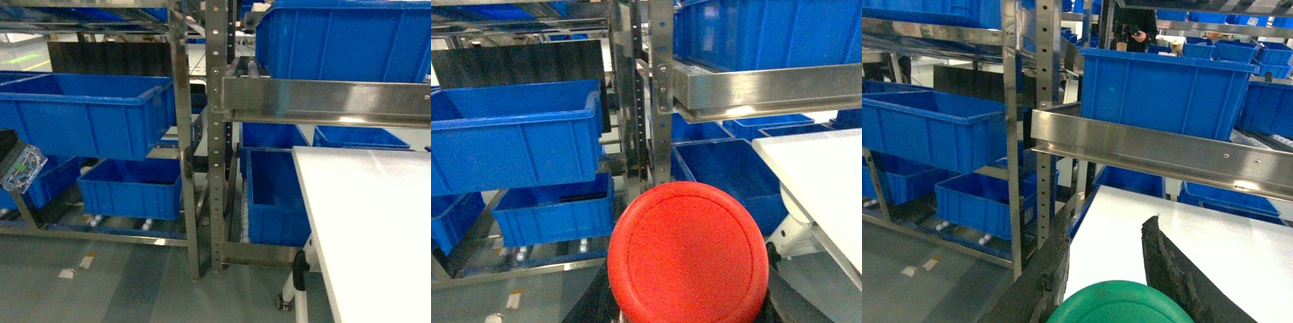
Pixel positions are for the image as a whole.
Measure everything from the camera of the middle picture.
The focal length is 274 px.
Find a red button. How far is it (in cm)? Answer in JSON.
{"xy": [688, 252], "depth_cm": 6.8}
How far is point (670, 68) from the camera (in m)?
0.64
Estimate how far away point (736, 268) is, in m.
0.07
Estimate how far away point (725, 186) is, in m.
1.16
